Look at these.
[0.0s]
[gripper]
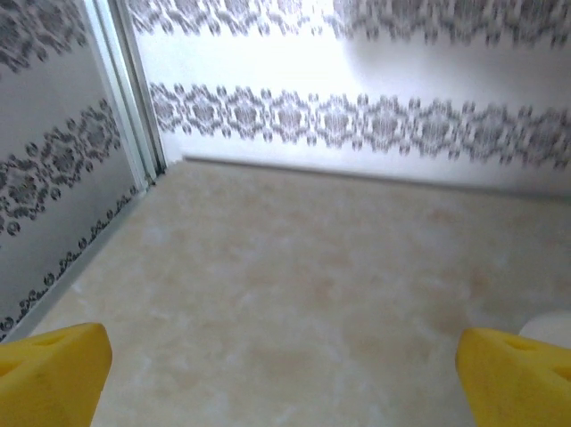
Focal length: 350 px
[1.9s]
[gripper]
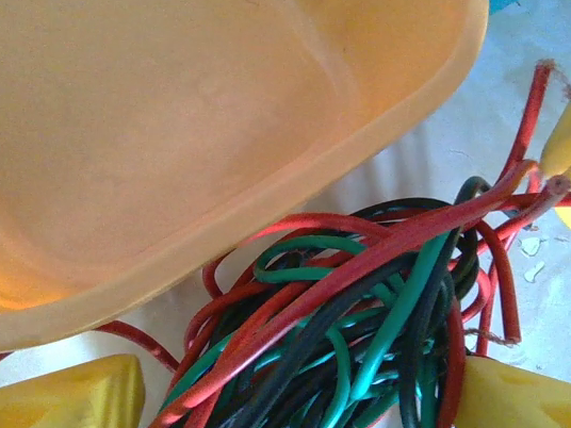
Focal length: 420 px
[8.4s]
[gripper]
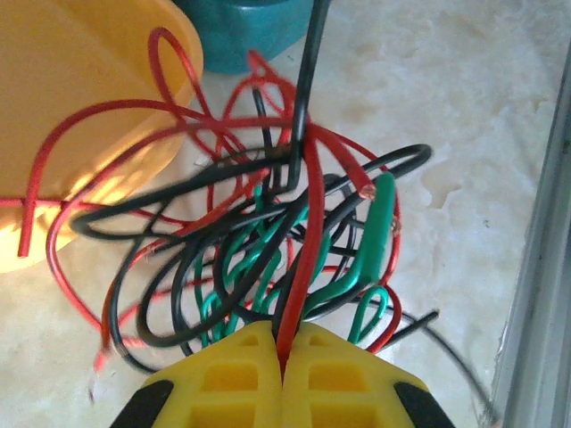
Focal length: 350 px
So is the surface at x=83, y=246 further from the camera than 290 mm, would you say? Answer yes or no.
No
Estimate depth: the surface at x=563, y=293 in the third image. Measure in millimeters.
235 mm
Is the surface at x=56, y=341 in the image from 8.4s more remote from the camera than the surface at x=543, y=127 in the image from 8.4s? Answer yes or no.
No
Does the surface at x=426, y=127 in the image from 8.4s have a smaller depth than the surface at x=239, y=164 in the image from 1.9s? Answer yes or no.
No
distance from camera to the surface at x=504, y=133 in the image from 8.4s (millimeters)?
284 mm
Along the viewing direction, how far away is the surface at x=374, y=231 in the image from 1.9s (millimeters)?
91 mm
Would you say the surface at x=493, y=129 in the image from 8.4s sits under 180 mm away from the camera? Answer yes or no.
No
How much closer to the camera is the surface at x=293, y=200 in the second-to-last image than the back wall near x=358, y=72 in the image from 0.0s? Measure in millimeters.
320 mm
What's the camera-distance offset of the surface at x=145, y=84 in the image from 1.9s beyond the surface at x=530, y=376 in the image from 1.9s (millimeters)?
70 mm
